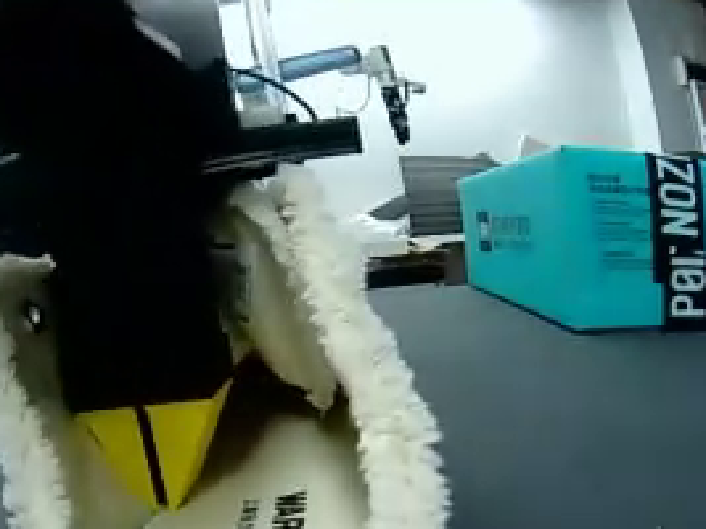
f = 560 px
### quick check: the spot at pixel (371, 350) or the spot at pixel (469, 257) closer to cam?
the spot at pixel (371, 350)

### quick check: the spot at pixel (120, 466) or the spot at pixel (469, 231) closer to cam?
the spot at pixel (120, 466)

### quick check: the spot at pixel (9, 223) or the spot at pixel (456, 160) closer to cam?
the spot at pixel (9, 223)

### Please report the distance between the lens and the spot at pixel (596, 48).
around 366.0 centimeters

### Give an estimate of the distance between the spot at pixel (596, 48) and the spot at pixel (371, 350).
around 435.0 centimeters

### Can you measure the spot at pixel (469, 257) to the spot at pixel (120, 466)?
around 64.2 centimeters

### The spot at pixel (469, 231) to the spot at pixel (456, 160), how far?
around 276.4 centimeters

